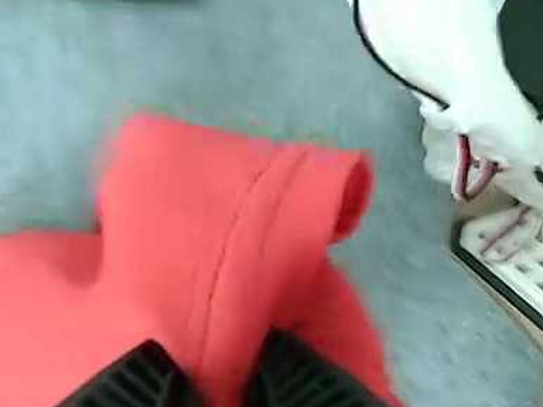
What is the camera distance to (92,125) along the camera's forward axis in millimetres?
345

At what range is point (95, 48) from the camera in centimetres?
35.2

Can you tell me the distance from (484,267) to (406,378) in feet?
0.20

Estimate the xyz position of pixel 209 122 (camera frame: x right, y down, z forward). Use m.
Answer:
(-0.032, -0.042, 0.332)

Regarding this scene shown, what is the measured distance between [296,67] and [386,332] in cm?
13.8

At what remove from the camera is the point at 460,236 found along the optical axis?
295 millimetres

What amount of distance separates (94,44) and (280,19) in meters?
0.10

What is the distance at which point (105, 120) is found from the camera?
344mm

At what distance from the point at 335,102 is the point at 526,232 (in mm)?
107

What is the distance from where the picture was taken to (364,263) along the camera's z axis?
0.31 metres

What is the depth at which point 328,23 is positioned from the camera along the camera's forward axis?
1.073ft

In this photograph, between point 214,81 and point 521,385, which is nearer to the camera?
point 521,385

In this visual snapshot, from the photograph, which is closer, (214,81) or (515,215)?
(515,215)

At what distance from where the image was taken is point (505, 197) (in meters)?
0.29

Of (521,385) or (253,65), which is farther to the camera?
(253,65)

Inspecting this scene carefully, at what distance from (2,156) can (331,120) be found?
18.4cm

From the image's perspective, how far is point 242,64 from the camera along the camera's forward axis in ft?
1.09

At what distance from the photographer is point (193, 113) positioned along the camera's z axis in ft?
1.10

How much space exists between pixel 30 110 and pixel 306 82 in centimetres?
15.5

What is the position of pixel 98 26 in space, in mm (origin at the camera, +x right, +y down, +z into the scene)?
(-96, -99, 353)

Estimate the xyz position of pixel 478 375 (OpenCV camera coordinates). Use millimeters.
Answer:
(91, 76, 290)
